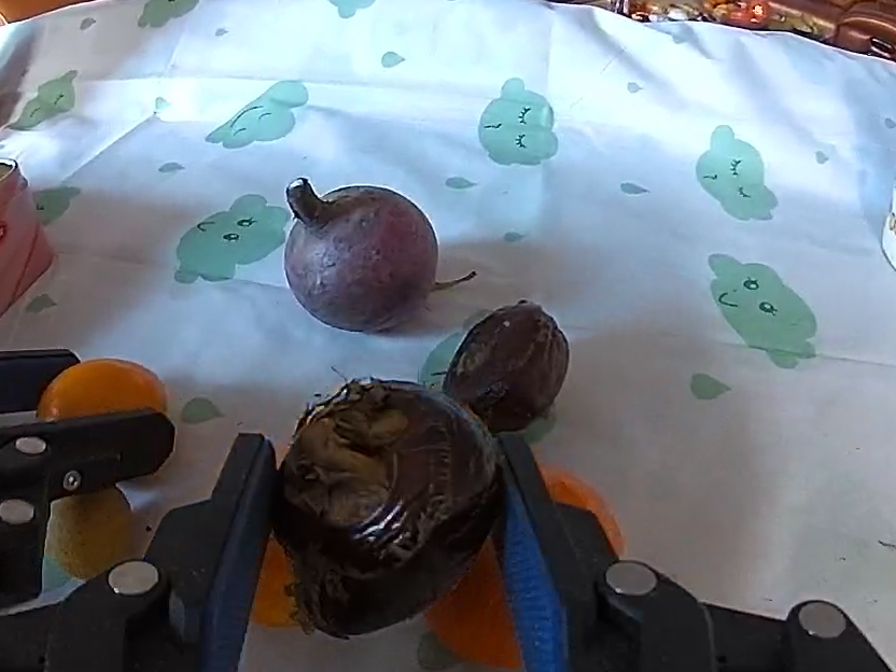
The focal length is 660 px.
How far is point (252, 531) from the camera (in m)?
0.095
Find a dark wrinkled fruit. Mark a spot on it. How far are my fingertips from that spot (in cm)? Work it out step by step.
Where the fingertips would meet: pixel (380, 463), depth ~ 12.9 cm
Dark wrinkled fruit: pixel (390, 506), depth ~ 9.7 cm
Ahead = object depth - fingertip depth = 9.7 - 12.9 = -3.2 cm
Right of the fingertips ~ 0.1 cm
Down from the fingertips ~ -0.2 cm
Total distance = sqrt(ahead**2 + right**2 + down**2) = sqrt((-3.2)**2 + 0.1**2 + (-0.2)**2) = 3.2 cm
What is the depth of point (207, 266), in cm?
26.3
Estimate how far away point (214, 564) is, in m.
0.081
